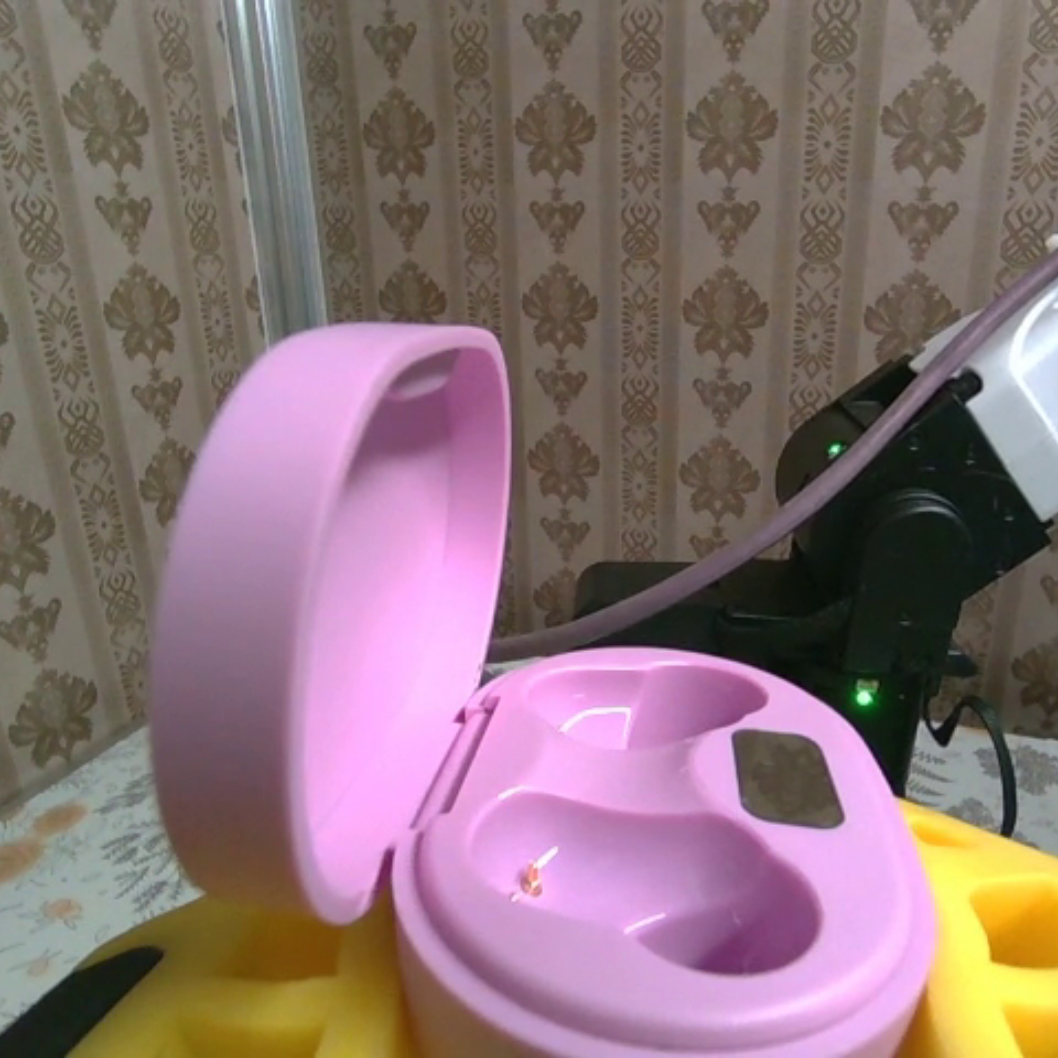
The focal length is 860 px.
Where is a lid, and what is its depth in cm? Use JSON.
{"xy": [314, 516], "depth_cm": 4.7}
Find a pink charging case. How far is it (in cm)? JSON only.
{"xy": [642, 849], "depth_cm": 6.7}
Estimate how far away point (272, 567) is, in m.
0.047
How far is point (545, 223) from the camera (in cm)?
69.8
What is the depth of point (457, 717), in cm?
8.7
